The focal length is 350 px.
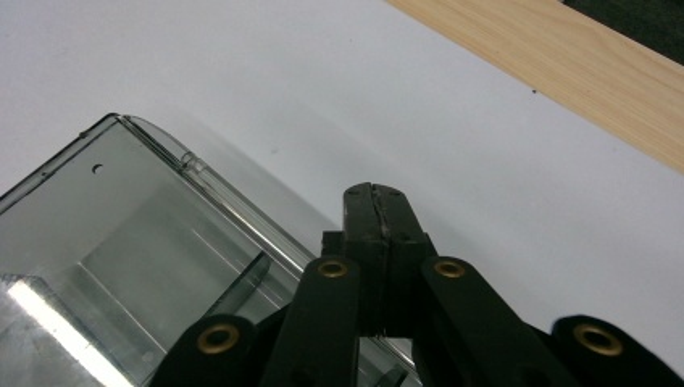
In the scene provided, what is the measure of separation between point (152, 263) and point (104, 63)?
0.360ft

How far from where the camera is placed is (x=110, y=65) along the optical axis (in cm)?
17.5

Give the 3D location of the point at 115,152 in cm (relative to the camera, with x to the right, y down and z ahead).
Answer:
(-10.2, -1.8, 15.8)

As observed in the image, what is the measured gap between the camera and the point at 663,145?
0.194 meters

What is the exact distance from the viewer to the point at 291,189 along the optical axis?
0.503 feet

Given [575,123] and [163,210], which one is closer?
[163,210]

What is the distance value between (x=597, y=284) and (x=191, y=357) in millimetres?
156

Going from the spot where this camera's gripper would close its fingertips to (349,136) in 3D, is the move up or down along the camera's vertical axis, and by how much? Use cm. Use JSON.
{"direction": "up", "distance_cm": 3.3}

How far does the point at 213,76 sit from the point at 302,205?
0.083m

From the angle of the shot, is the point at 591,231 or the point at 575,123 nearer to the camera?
the point at 591,231

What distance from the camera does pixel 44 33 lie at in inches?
7.15

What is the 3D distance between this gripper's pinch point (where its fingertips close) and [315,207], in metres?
0.043

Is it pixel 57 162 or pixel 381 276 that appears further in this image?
pixel 57 162

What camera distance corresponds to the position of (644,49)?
220mm

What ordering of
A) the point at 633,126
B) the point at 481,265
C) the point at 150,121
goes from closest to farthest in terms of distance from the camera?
the point at 481,265, the point at 150,121, the point at 633,126

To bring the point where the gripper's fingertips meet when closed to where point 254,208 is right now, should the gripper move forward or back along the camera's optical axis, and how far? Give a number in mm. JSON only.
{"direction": "forward", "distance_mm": 37}

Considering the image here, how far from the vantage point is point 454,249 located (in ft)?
0.478

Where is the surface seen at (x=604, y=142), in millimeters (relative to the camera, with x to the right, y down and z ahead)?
(126, -24, 167)

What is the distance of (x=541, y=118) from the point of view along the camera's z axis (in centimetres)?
17.1

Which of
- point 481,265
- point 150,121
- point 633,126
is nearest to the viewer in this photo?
point 481,265

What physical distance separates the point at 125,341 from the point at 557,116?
0.213 m

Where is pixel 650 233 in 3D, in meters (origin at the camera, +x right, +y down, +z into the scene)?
(0.134, 0.017, 0.151)

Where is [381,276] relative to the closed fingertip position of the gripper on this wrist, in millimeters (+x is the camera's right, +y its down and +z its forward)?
(0, 13, -33)

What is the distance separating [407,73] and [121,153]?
14.1 centimetres

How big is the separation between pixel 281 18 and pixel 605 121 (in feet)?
0.629

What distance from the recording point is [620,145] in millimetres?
167

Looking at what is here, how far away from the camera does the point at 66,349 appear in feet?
0.416
